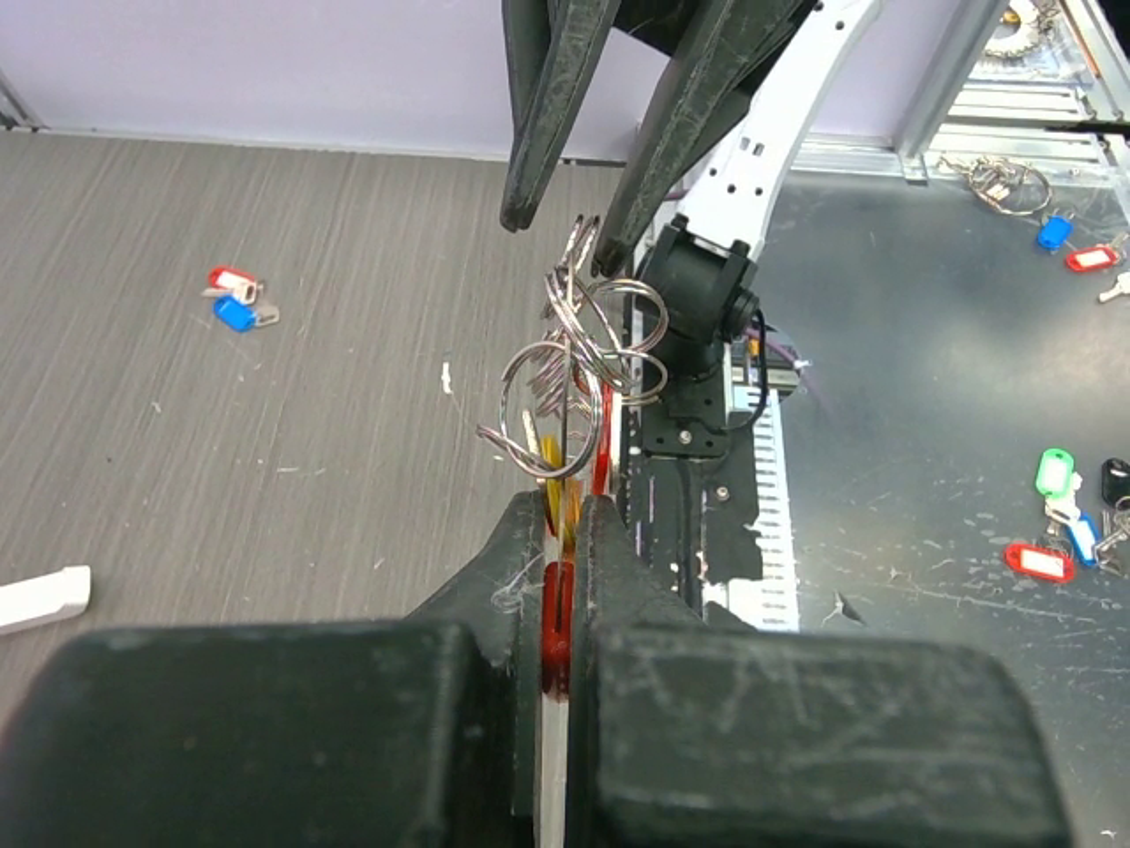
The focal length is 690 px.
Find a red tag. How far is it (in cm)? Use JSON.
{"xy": [1042, 564], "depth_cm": 52.0}
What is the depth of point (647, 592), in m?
0.090
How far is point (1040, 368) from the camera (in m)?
0.613
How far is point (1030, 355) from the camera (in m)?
0.619
